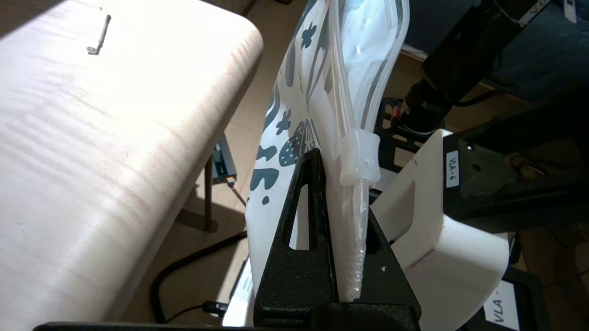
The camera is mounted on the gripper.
Query: Check: the stick @ (99, 35) nearer than 170 mm to camera?
(A) No (B) Yes
Result: A
Query: closest to cam between point (25, 265) and point (149, 129)?
(A) point (149, 129) (B) point (25, 265)
Result: B
Query: So how far is point (399, 126) from the stick @ (99, 35)?
(A) 141 mm (B) 270 mm (C) 516 mm (D) 988 mm
Result: C
Query: Say the depth of point (399, 126).
(A) 609 mm (B) 322 mm
Result: A
Query: the depth at point (237, 152)?
(A) 1115 mm (B) 2219 mm
Result: A
Query: Where along the depth axis is point (155, 220), counting from the camera?
(A) 140 mm (B) 77 mm (C) 254 mm (D) 42 mm
Result: C
Query: Distance of point (155, 220) relative to point (170, 216)?
Result: 21 mm.
